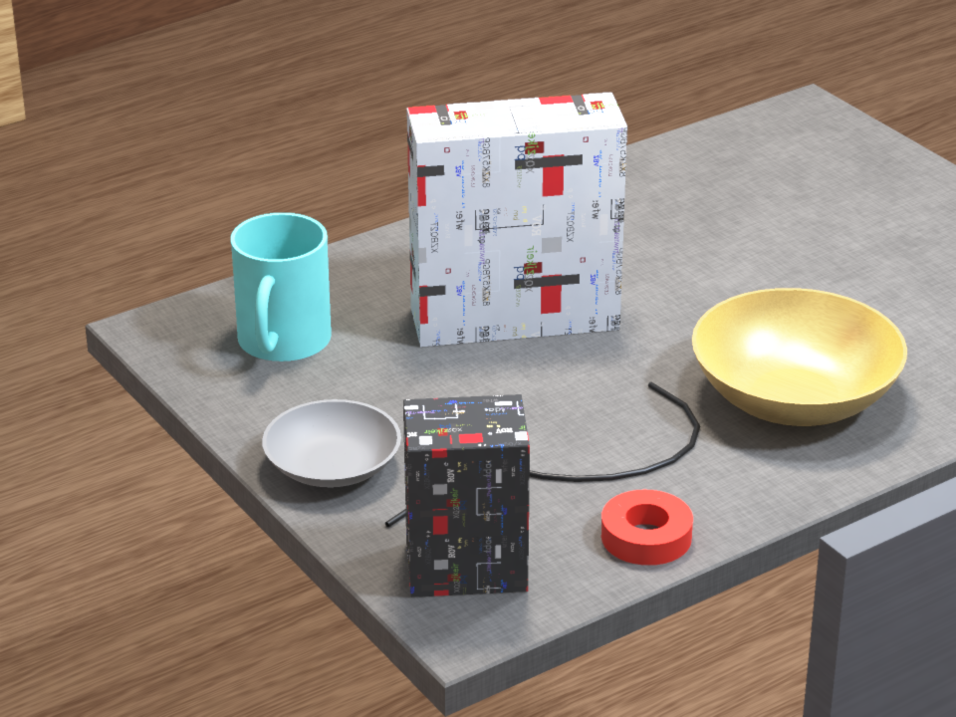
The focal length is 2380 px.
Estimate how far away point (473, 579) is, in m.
1.703
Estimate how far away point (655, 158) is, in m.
2.256
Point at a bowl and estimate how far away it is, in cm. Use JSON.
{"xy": [332, 442], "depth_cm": 186.2}
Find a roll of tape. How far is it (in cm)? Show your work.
Location: (646, 541)
Edges: (601, 527), (691, 527)
Apparent size = 691 - 601 = 90 px
Real size ≈ 6.6 cm
Depth = focal length * real size / apparent size = 2380 * 6.6 / 90 = 174.5 cm
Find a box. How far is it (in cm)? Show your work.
Location: (516, 218)
Edges: (510, 101), (527, 337)
Apparent size = sqrt((527 - 510)^2 + (337 - 101)^2) = 237 px
Real size ≈ 20.1 cm
Depth = focal length * real size / apparent size = 2380 * 20.1 / 237 = 201.8 cm
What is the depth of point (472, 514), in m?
1.671
